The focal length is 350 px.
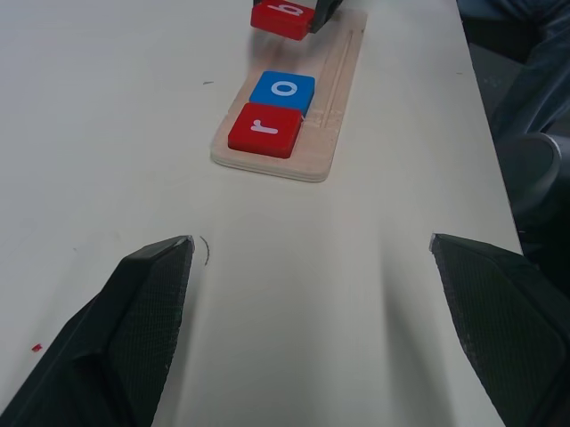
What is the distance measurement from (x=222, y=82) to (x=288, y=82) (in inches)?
1.95

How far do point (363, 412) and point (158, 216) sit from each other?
10.7 cm

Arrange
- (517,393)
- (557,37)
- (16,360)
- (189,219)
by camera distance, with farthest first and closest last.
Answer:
(557,37) → (189,219) → (16,360) → (517,393)

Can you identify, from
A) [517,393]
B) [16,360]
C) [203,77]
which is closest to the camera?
[517,393]

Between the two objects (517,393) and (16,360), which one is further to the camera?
(16,360)

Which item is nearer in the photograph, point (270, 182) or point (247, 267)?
point (247, 267)

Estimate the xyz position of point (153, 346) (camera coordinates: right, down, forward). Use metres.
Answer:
(-0.028, 0.028, 0.073)

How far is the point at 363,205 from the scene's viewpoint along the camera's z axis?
0.521ft

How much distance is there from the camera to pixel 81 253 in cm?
13.6

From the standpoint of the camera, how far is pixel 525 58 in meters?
0.817

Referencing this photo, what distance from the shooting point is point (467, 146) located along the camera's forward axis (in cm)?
18.3

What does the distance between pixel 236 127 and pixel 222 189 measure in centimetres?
2.9

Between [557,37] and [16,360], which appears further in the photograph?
[557,37]

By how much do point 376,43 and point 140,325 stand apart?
0.243 meters

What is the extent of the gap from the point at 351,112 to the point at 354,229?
0.268ft

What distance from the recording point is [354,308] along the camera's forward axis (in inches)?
4.99

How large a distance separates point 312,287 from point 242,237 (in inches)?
1.41

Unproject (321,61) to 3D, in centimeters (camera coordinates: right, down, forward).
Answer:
(2.3, -9.5, 21.5)

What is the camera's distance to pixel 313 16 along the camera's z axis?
200mm

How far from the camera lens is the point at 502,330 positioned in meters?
0.071

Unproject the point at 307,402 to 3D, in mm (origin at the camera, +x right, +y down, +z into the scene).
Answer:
(7, 58, 108)

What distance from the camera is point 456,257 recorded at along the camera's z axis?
0.091 meters

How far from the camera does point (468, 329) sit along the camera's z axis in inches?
3.31
